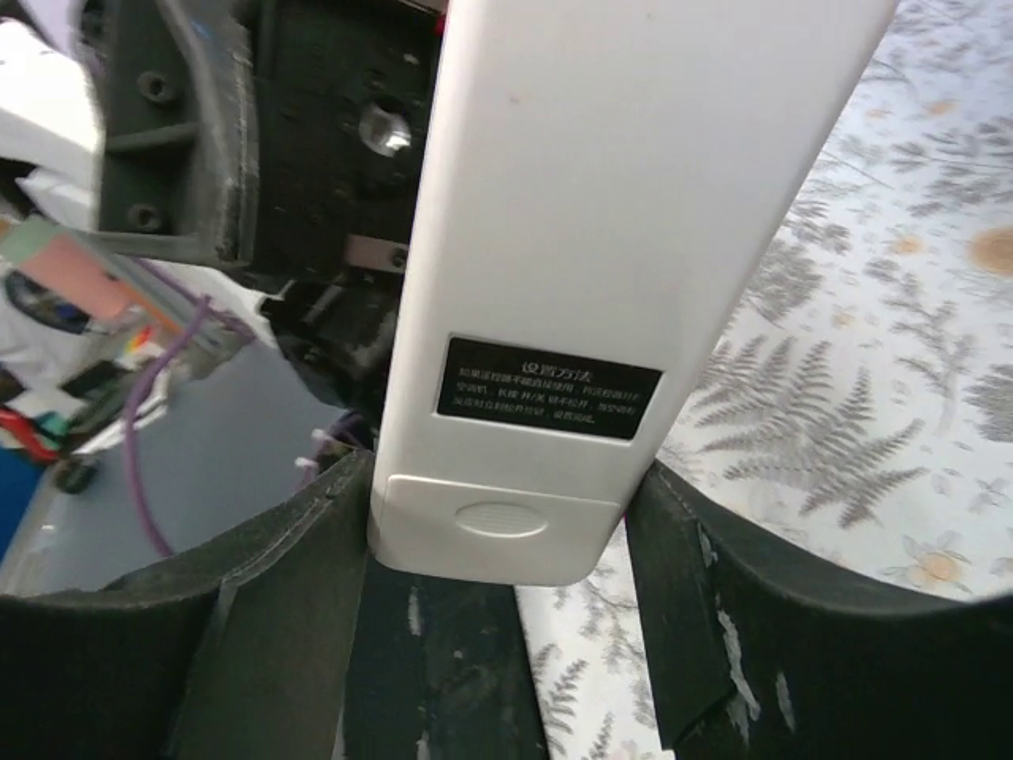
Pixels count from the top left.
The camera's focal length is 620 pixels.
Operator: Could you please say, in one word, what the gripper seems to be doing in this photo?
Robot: Holding
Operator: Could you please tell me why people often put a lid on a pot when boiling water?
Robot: A lid keeps the heat in, so the water boils faster.
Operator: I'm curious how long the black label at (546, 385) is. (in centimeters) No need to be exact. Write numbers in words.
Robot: four centimetres
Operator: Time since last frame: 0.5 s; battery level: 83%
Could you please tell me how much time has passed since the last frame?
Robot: 0.5 seconds
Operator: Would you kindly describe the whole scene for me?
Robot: Two dark gripper fingers hold a long white plastic object with a small panel of Chinese text on it. To the right is a pale surface printed with ferns and flowers. On the left are black mechanical parts, a purple cable and a blurry, cluttered background.
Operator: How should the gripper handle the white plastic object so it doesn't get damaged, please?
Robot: Firmly, without squeezing too hard
